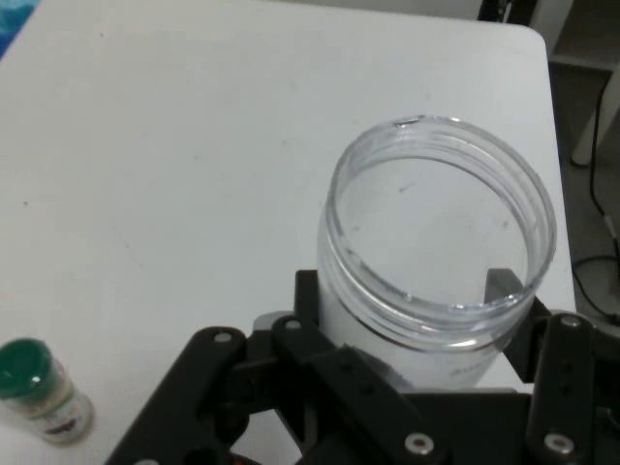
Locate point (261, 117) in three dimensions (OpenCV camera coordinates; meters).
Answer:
(-0.050, -0.116, 0.595)

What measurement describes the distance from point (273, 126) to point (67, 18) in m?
0.299

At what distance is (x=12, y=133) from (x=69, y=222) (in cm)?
13.5

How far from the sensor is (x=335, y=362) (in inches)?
4.67

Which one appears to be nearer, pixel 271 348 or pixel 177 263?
pixel 271 348

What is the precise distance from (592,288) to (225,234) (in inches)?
33.01

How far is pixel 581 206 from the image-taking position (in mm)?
1198

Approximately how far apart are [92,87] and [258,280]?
0.975 feet

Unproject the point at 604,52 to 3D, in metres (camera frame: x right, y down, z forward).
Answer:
(0.579, -0.352, 1.163)

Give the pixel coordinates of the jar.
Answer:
(441, 281)

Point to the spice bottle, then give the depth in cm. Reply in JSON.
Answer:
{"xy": [39, 387], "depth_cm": 34.2}

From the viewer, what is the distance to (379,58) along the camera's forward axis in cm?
64.5

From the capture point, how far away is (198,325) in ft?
1.524

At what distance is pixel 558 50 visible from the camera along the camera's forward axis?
1.167 m

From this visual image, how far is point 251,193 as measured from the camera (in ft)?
1.773

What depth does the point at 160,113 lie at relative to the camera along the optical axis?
1.963ft

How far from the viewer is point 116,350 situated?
453mm

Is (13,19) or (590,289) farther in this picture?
(590,289)

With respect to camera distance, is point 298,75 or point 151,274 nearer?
point 151,274
